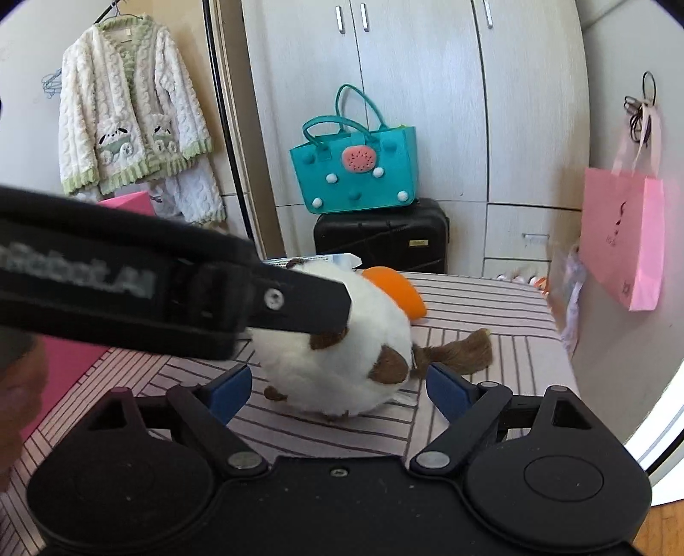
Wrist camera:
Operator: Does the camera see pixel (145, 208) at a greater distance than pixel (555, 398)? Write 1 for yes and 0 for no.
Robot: 1
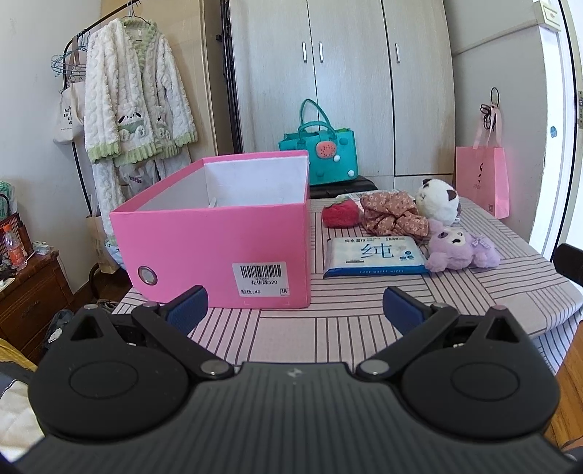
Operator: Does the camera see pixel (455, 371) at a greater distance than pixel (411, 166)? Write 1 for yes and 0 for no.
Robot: 0
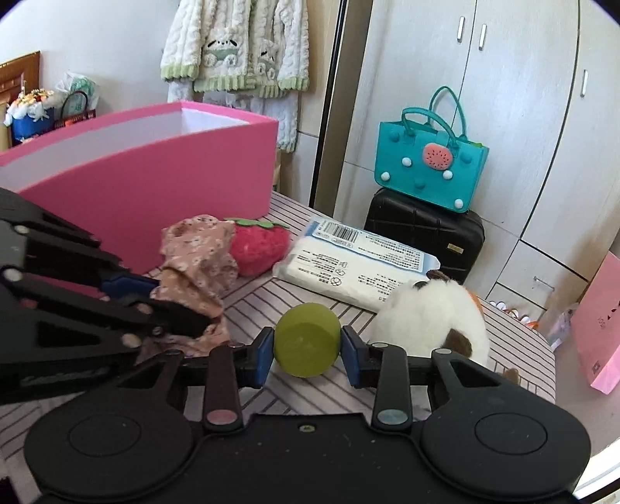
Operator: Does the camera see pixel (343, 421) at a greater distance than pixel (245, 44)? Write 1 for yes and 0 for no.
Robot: 0
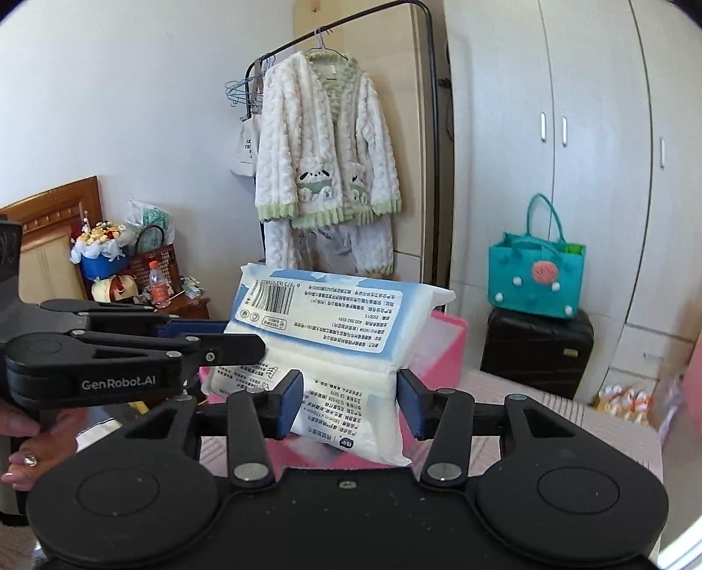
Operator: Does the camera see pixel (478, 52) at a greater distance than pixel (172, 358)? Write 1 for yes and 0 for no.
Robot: 1
